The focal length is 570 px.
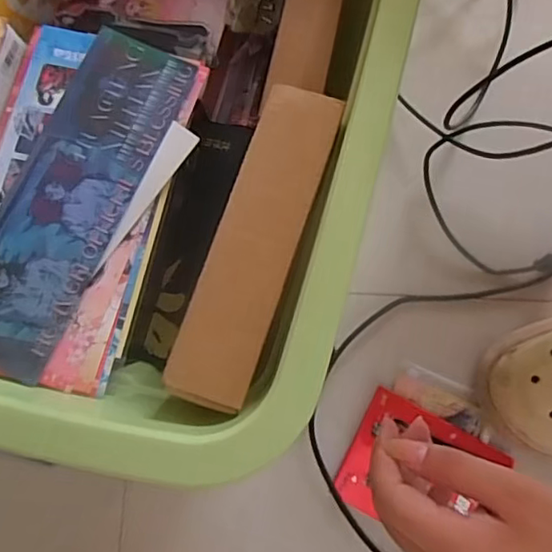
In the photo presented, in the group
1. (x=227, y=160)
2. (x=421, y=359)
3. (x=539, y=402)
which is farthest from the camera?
(x=421, y=359)

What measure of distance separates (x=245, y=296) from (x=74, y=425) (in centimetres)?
9.0

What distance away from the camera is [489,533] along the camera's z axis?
0.28m

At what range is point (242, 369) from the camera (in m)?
0.27

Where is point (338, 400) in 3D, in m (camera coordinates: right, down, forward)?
(0.054, 0.102, 0.516)

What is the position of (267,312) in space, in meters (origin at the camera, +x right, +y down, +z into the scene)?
(-0.004, 0.015, 0.273)

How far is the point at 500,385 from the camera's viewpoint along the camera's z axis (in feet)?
1.55

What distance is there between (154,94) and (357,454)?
35.6 cm

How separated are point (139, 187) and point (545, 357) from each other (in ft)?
1.13

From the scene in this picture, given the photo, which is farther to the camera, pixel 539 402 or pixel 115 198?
pixel 539 402

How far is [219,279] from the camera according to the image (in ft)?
0.88

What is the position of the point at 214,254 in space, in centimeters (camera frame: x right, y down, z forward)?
(-2.9, -1.2, 26.9)

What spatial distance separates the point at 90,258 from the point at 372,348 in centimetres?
30.0

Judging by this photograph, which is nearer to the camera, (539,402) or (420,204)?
(539,402)

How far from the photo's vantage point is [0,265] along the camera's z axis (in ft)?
0.94

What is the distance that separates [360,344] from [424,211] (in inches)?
5.37

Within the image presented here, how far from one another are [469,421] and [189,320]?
0.34m

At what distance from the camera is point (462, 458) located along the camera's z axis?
0.31m

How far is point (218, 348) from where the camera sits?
0.27 meters

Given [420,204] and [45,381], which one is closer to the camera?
[45,381]

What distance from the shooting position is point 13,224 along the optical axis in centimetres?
28.8

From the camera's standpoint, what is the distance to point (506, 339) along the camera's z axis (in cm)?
50.9

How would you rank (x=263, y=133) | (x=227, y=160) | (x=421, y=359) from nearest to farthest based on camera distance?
(x=263, y=133)
(x=227, y=160)
(x=421, y=359)
